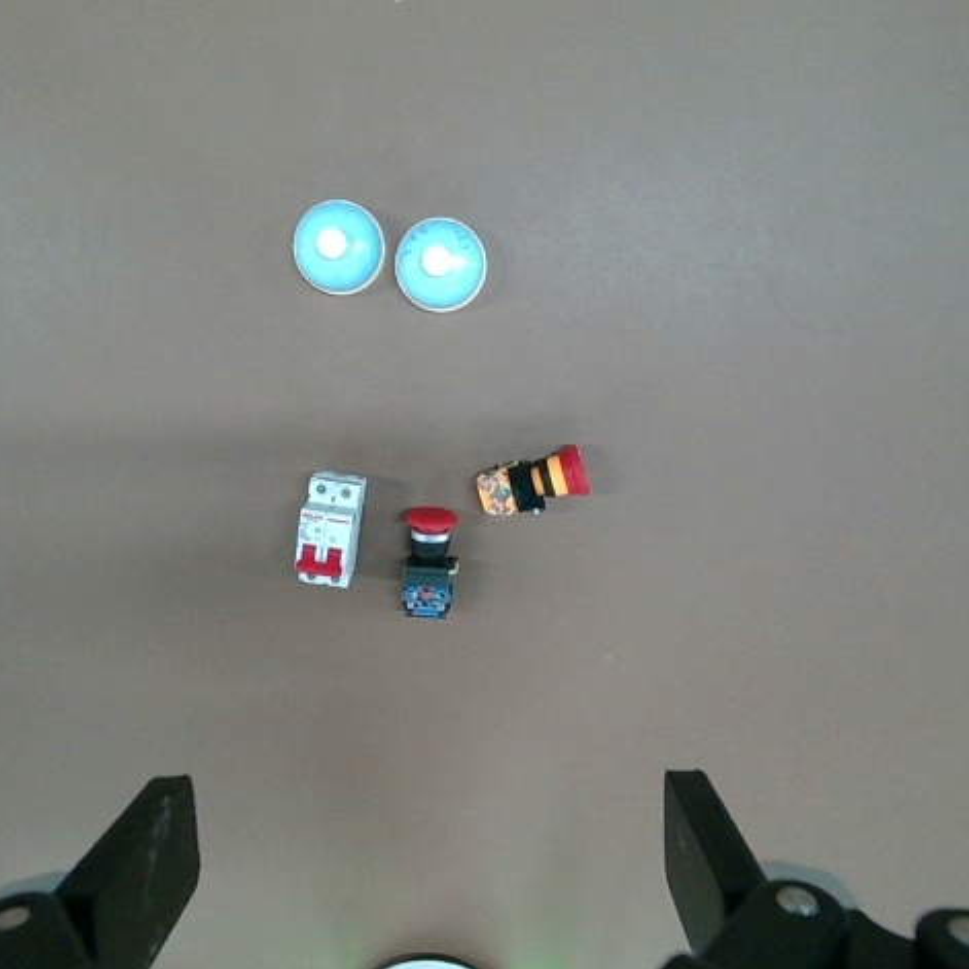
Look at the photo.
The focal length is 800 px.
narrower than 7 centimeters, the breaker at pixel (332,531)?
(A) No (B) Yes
B
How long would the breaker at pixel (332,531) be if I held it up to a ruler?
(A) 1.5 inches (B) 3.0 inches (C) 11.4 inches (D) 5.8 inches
B
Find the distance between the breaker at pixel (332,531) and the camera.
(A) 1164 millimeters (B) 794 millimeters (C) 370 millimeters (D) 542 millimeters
D
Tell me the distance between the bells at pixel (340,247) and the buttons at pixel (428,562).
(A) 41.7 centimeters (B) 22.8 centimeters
B
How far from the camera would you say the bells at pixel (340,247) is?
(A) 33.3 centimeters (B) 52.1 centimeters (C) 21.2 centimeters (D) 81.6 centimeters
B
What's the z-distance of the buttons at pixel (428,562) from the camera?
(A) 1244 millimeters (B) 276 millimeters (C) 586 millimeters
C
